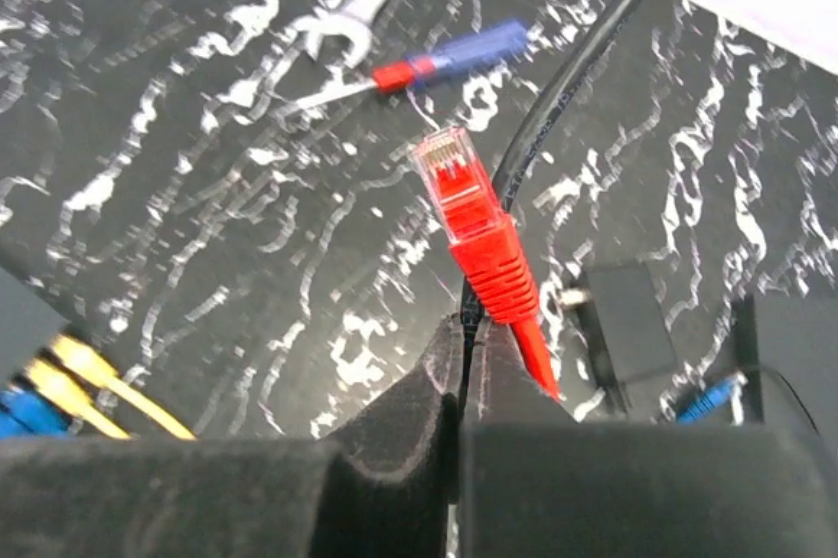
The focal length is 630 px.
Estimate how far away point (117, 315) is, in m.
0.358
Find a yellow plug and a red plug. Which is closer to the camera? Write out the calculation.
Yellow plug: at (74, 352), depth ≈ 33.3 cm
Red plug: at (485, 245), depth ≈ 12.3 cm
Depths: 12.3 < 33.3
Closer to the camera: red plug
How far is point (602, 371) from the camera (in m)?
0.390
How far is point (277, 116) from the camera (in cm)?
41.5
